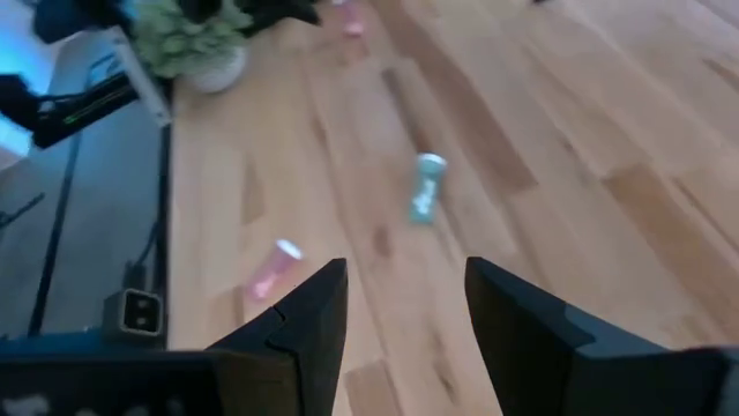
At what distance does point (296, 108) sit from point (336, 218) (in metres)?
0.187

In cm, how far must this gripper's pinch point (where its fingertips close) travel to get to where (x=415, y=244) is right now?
24.0

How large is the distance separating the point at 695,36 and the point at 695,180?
160 mm

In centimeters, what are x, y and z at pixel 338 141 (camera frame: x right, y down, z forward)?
(-4.4, -7.8, 43.8)

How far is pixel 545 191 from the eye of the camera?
331 mm

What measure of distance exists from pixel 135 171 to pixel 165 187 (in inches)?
3.17

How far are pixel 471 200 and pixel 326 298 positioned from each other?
0.290 m

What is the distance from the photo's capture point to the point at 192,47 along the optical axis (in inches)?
18.70

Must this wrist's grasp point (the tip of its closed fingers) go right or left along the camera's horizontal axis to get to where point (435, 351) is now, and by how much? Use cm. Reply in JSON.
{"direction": "right", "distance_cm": 3.7}

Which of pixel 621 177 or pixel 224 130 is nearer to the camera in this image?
pixel 621 177

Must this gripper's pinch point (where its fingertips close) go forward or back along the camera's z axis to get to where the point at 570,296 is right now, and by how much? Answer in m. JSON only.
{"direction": "forward", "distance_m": 0.177}

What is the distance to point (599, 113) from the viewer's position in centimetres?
34.7

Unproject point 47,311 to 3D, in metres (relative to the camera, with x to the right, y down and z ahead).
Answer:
(-1.395, 0.438, 1.571)

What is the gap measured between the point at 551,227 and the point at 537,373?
274 mm

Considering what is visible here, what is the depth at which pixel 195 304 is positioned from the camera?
39.6cm

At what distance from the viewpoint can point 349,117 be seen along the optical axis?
451 millimetres

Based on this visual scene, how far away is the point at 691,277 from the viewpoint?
0.267 meters

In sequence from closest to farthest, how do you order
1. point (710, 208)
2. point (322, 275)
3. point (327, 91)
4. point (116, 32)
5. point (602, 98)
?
1. point (322, 275)
2. point (710, 208)
3. point (602, 98)
4. point (327, 91)
5. point (116, 32)

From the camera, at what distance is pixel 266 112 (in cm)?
50.5

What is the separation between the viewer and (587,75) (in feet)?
1.216

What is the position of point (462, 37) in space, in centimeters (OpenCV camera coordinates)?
(10.4, -20.6, 45.0)

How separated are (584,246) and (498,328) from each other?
0.257m

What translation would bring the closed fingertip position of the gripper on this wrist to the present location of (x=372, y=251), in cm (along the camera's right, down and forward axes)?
(-1.4, 2.3, 24.9)

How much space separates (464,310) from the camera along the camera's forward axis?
0.307 meters

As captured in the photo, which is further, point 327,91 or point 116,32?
point 116,32

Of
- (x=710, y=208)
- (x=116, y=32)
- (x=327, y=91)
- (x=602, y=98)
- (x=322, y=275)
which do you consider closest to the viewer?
(x=322, y=275)

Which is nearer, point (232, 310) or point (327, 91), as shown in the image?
point (232, 310)
